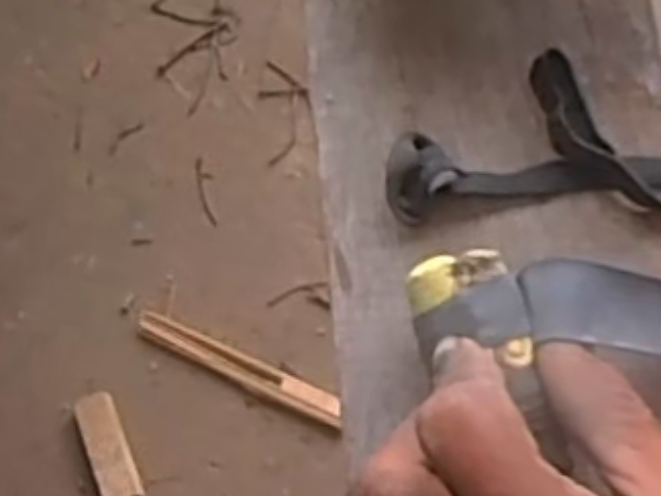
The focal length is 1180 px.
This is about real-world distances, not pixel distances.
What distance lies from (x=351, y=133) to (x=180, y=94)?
88.7 cm

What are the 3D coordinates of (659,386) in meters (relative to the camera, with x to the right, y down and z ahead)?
(0.100, 0.042, 0.375)

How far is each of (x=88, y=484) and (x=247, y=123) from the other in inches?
16.09

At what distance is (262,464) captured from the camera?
3.831 ft

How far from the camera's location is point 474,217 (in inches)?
15.21

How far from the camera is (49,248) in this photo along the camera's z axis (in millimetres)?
1204

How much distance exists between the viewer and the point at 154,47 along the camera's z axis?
1261 millimetres

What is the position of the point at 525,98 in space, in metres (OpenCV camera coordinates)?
(0.063, -0.049, 0.394)

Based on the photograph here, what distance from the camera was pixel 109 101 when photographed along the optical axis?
1246 mm

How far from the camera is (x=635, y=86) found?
0.395 m

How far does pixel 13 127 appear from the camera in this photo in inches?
48.69

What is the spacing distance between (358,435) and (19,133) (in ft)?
3.091

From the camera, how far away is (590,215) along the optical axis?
0.384m

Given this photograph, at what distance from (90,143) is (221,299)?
22.0 cm

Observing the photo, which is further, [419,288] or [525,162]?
[525,162]

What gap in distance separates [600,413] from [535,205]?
82 millimetres

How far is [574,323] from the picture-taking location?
0.337m

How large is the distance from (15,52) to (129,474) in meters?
0.471

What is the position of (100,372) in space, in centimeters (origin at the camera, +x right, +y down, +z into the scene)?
(-22.9, 12.5, 116.4)
